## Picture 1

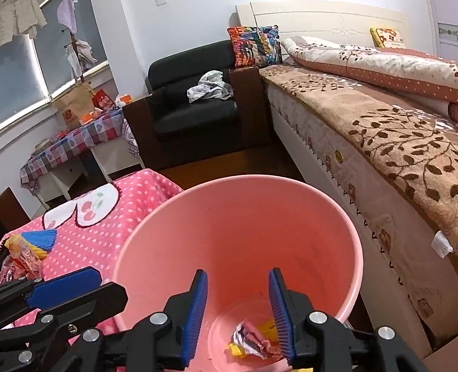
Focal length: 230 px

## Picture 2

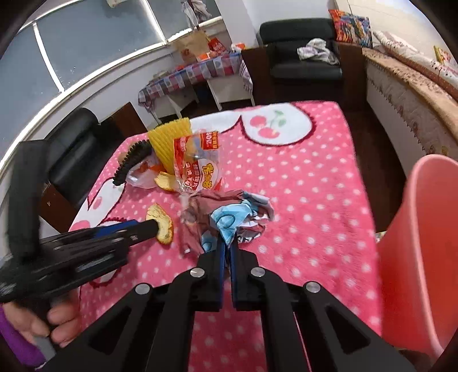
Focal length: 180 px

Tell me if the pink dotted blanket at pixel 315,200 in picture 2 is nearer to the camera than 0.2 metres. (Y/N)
Y.
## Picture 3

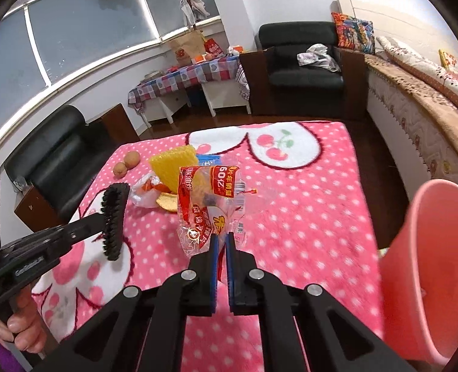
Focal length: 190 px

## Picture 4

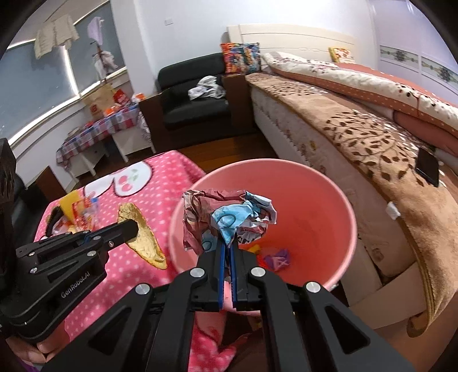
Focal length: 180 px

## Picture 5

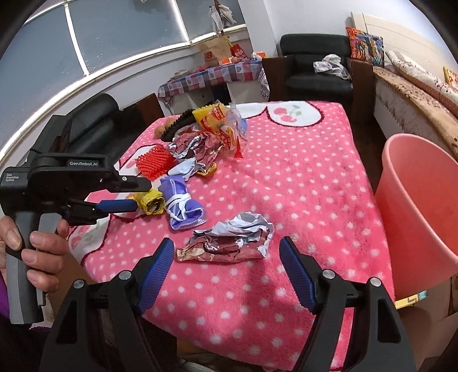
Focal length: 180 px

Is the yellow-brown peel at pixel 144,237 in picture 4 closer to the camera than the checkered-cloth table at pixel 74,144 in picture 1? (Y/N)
Y.
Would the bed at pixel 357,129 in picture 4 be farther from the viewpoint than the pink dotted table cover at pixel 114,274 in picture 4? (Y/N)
Y.
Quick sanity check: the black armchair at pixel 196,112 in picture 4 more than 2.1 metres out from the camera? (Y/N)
N.
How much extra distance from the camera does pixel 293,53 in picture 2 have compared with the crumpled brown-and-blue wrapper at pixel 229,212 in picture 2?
0.955 metres.
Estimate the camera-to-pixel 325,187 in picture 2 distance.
0.157 metres.
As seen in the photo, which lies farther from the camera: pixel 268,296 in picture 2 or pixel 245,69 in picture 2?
Pixel 245,69 in picture 2.
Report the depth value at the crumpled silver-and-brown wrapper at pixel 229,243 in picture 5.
0.144 metres.
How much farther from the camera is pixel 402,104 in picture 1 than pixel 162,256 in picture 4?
0.280 metres.
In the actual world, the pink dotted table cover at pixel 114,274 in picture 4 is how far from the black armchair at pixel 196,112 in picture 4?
1.339 metres.
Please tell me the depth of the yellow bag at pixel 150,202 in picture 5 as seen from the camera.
0.192 metres.
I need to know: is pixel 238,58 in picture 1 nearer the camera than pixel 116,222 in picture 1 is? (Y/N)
N.
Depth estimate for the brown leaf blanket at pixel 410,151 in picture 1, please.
0.281 metres.
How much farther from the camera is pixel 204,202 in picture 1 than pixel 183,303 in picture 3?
0.217 metres.
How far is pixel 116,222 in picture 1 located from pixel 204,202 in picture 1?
0.143 metres.
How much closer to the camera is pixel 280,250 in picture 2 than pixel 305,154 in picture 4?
0.469 metres.
